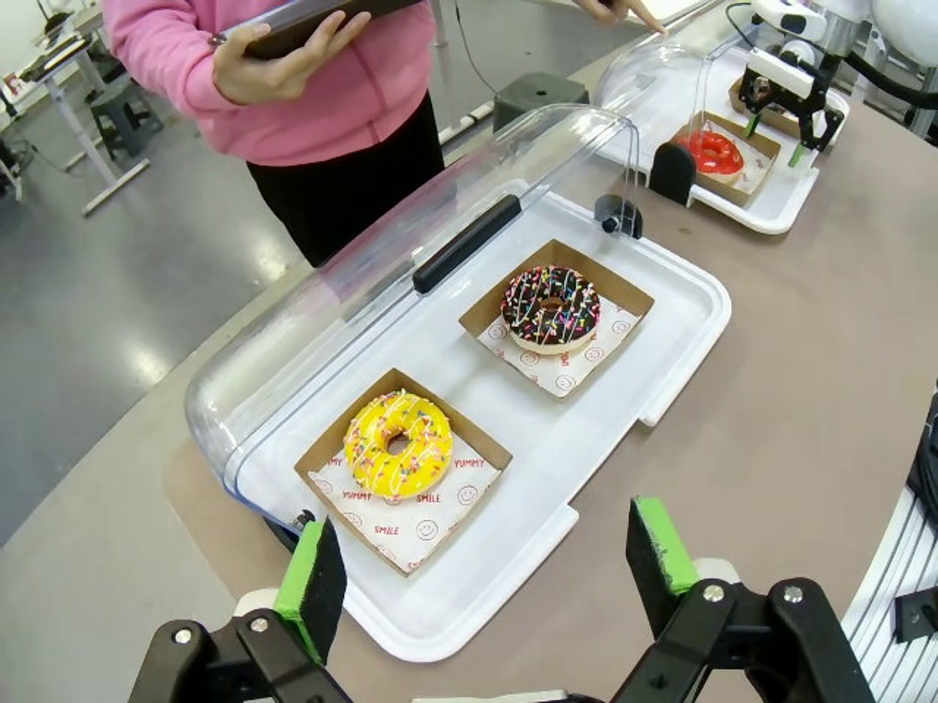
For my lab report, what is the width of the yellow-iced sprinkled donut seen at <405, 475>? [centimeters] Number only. 9.0
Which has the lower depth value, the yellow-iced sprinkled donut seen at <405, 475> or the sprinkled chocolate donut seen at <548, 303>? yellow-iced sprinkled donut
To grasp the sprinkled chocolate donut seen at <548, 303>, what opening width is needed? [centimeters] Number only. 9.0
